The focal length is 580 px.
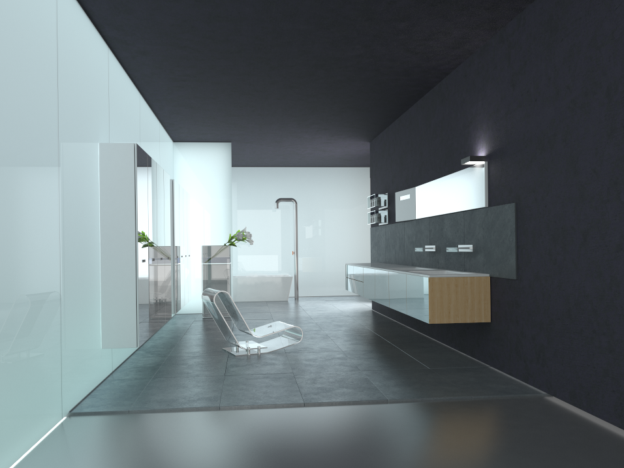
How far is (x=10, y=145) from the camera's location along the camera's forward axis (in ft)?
12.7

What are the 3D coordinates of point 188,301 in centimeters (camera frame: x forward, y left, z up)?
(1152, 247, -135)

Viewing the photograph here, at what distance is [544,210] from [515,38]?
1.91 metres

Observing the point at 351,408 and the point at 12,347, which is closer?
the point at 12,347

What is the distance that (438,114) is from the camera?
8521 millimetres

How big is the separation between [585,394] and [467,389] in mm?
1152

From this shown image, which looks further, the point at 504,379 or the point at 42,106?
the point at 504,379

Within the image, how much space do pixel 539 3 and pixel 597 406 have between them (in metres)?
3.72

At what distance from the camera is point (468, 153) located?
7390mm

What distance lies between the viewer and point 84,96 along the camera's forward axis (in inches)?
225

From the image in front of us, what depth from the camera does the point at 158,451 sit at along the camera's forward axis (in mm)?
4065

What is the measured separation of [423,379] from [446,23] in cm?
380

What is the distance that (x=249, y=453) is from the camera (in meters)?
3.99

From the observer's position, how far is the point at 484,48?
688 centimetres

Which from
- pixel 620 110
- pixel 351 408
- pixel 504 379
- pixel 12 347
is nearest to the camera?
pixel 12 347

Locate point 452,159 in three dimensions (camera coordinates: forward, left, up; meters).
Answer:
(7.97, -1.91, 1.02)

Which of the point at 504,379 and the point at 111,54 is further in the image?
the point at 111,54

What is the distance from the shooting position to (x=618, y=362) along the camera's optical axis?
443 centimetres

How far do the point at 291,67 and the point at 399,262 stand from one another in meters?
4.46

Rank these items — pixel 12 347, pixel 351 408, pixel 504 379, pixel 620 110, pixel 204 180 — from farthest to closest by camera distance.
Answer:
1. pixel 204 180
2. pixel 504 379
3. pixel 351 408
4. pixel 620 110
5. pixel 12 347

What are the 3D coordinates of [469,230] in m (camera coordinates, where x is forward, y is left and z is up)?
(7.30, -1.98, 0.04)

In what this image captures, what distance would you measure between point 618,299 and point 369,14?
11.8ft

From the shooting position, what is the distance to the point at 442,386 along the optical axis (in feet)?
19.1
